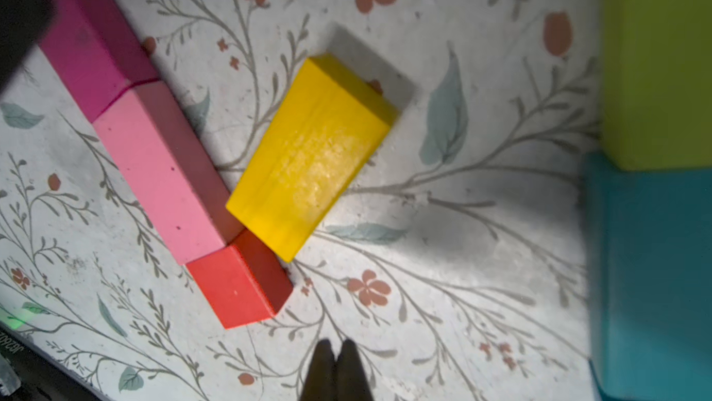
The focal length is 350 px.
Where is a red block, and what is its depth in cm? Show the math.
Location: (243, 282)
Edges: (223, 248), (265, 319)
Size in pixels = √((265 - 223)² + (319 - 248)²) = 82 px
Actual size ≈ 2.9 cm
Distance from the camera = focal length · actual size / size in pixels = 350 · 2.9 / 82 = 12.4 cm
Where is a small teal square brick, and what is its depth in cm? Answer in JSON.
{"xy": [679, 228], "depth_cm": 7.4}
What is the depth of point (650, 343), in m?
0.084
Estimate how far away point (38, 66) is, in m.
0.149
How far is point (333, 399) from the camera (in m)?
0.072
